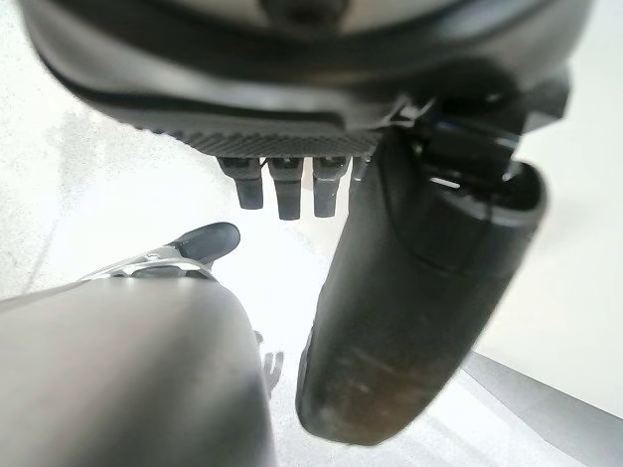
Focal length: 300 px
In the actual world, pixel (133, 228) is how far from pixel (445, 324), in inches? No need to be exact. Digits only. Answer: 25
Which would the camera see as farther away: pixel (351, 408) or pixel (508, 288)? Answer: pixel (351, 408)
For this image, is pixel (128, 455) less than 2 in away from the camera? (Y/N) Answer: N
Is pixel (133, 228) out past 10 in from the camera? (Y/N) Answer: Y
closer one? pixel (130, 178) / pixel (505, 156) Answer: pixel (505, 156)
What distance separates pixel (445, 324) from the camera, in inches? No need to be exact. Digits only. Answer: 2
